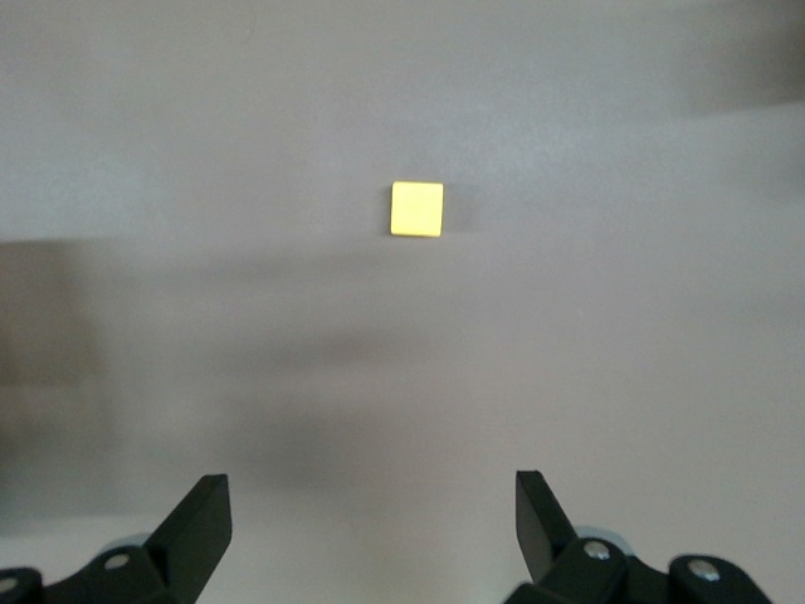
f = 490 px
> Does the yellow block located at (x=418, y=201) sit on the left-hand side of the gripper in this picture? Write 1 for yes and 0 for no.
0
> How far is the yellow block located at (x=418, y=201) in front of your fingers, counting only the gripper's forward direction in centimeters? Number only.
33.7
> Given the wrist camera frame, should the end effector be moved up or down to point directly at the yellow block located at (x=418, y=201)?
up
